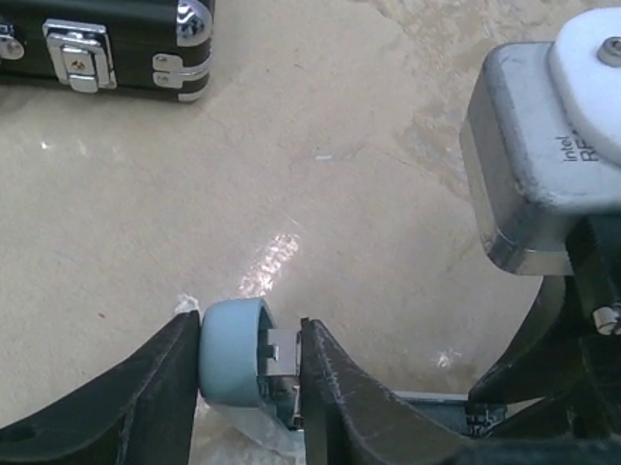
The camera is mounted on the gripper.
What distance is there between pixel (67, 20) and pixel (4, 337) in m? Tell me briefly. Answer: Best guess: 0.140 m.
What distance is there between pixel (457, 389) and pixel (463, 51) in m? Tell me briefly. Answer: Best guess: 0.213 m.
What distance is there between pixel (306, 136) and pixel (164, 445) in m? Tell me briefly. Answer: Best guess: 0.230 m.
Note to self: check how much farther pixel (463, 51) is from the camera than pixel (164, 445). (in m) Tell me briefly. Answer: Pixel (463, 51) is 0.264 m farther back.
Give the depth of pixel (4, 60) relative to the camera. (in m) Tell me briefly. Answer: Pixel (4, 60) sits about 0.251 m away.
